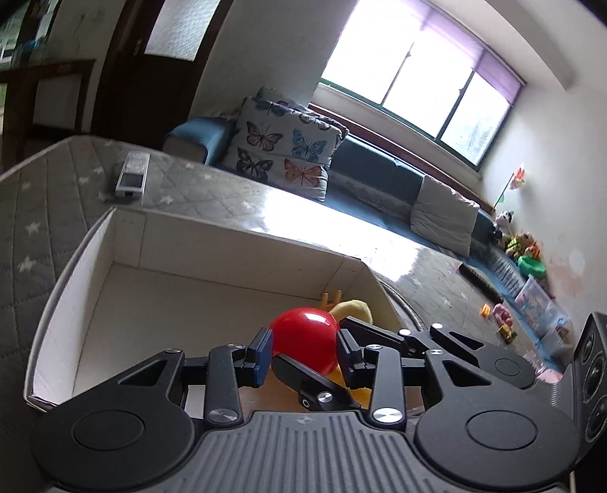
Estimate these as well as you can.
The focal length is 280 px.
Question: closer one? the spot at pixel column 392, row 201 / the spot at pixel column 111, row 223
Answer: Looks like the spot at pixel column 111, row 223.

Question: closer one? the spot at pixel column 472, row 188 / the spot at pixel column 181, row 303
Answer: Looks like the spot at pixel column 181, row 303.

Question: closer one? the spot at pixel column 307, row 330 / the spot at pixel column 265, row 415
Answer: Looks like the spot at pixel column 265, row 415.

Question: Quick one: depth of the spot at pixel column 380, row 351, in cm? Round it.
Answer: Around 10 centimetres.

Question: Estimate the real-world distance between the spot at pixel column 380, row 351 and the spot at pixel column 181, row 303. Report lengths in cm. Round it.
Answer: roughly 20 centimetres

